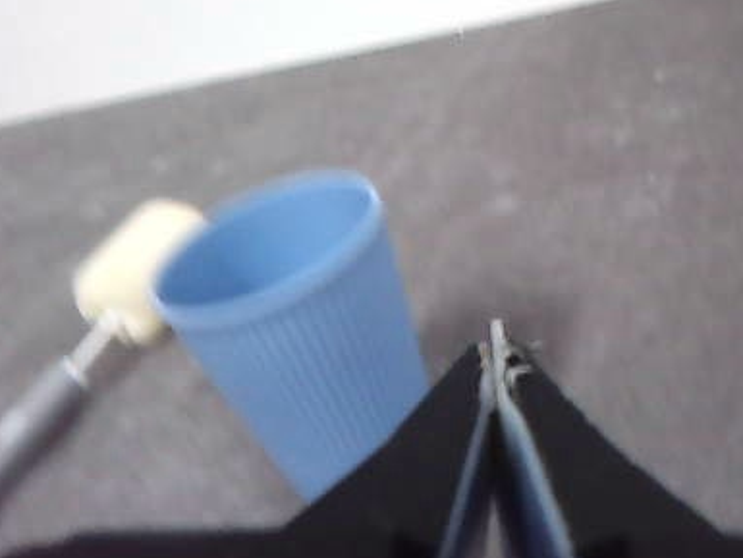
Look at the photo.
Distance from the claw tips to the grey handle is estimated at 14.7 inches.
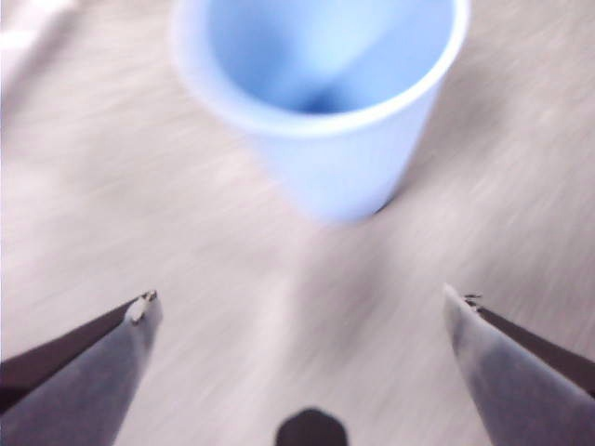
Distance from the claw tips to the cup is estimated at 4.6 inches.
